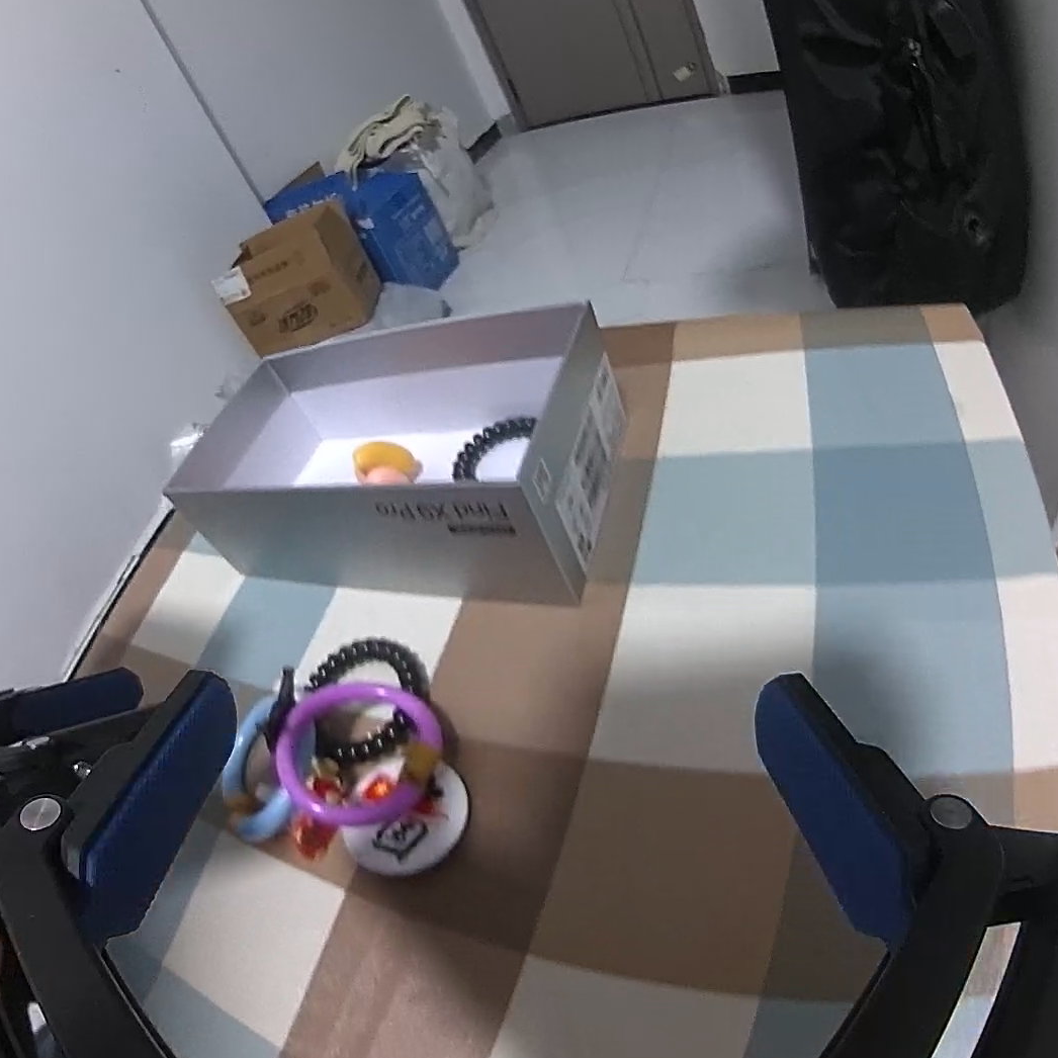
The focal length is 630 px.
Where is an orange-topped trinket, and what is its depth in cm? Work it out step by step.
Pixel: (382, 461)
Edge pixels: (352, 462), (420, 462)
Apparent size = 420 - 352 = 68 px
Actual size: about 3.2 cm
Distance from the camera = focal length * actual size / apparent size = 630 * 3.2 / 68 = 29.6 cm
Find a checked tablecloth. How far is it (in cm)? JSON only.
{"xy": [785, 604], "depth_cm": 18.1}
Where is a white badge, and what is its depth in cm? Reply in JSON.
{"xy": [410, 836], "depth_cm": 16.4}
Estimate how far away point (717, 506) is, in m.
0.219
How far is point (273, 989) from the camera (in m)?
0.144
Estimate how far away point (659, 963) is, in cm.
12.2
